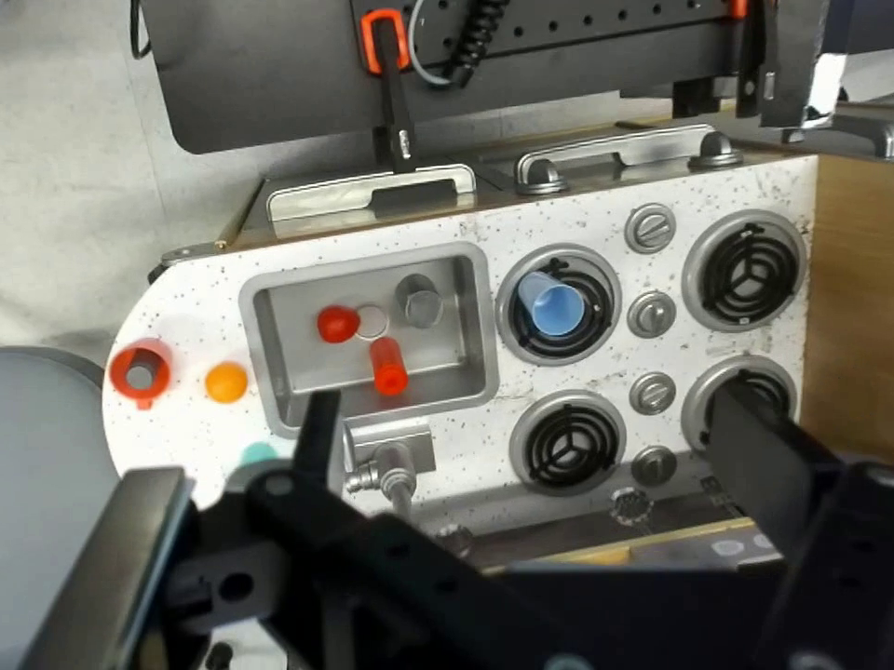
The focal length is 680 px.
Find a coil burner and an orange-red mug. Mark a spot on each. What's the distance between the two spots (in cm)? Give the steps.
Coil burner: at (599, 301), depth ≈ 69.7 cm
Orange-red mug: at (123, 384), depth ≈ 65.0 cm
Offset in the image plane ≈ 47.3 cm
Depth offset = 69.7 − 65.0 = 4.7 cm
Straight-line distance = √(offset in the image plane² + depth offset²) = √(47.3² + 4.7²) = 47.5 cm
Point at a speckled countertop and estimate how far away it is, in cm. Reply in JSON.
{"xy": [191, 291], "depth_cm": 66.9}
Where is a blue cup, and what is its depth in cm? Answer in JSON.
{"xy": [549, 306], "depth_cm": 61.8}
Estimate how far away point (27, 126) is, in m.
1.117
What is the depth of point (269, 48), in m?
0.464
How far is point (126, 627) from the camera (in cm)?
7.8
